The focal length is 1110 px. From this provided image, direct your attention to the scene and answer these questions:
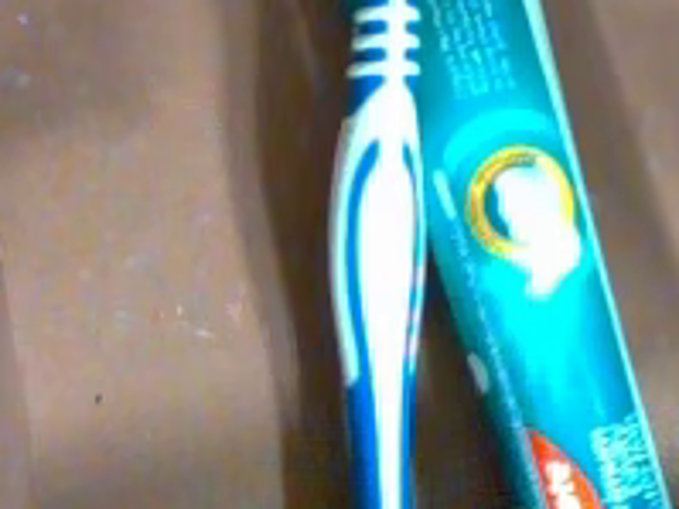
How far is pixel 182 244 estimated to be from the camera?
0.529 ft

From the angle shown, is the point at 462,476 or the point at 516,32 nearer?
the point at 516,32

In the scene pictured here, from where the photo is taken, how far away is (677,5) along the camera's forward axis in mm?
165

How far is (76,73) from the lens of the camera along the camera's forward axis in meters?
0.159

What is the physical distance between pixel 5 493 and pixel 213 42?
2.67 inches

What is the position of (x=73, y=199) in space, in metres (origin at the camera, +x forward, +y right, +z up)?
(0.160, -0.036, 0.008)

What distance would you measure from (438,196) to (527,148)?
0.044ft

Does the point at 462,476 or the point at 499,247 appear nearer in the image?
the point at 499,247

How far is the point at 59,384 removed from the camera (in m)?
0.161

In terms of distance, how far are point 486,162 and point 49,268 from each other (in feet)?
0.205

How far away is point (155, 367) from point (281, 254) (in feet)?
0.078

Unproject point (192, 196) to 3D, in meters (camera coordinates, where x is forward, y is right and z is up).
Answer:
(0.161, -0.020, 0.008)

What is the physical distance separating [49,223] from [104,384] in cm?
2.4

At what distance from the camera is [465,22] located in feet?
0.476

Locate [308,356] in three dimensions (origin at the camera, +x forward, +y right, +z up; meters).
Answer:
(0.164, -0.004, -0.015)

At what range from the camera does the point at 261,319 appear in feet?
0.534

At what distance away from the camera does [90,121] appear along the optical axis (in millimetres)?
159

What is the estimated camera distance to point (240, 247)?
0.531 feet

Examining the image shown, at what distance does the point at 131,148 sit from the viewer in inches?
6.30

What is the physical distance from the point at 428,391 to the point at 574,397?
2.6cm
